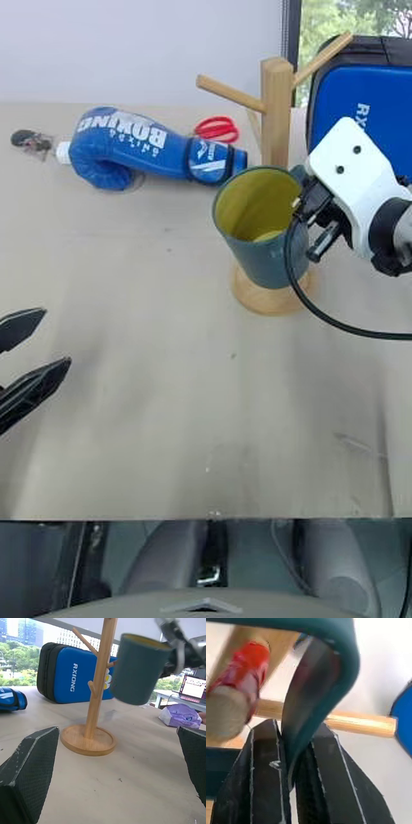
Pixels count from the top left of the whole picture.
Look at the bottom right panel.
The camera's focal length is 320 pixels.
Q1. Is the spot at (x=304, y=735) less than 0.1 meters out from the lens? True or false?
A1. True.

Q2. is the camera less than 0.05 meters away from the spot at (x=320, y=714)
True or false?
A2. False.

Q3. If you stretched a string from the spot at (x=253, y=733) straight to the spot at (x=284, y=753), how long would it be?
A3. 0.010 meters.

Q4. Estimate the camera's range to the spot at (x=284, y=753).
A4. 0.076 meters.

